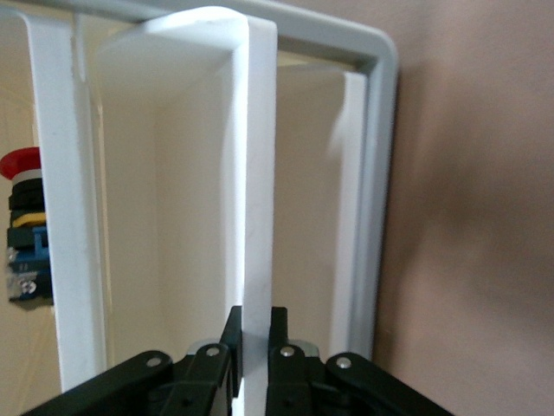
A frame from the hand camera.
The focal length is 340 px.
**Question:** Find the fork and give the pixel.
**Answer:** This photo doesn't show any fork.

**Question:** How far does the surface at column 227, row 262 lie from the point of view of this shot? Round it.
**Answer:** 18 cm

**Question:** which is deeper the surface at column 359, row 380 or the red-capped switch
**Answer:** the red-capped switch

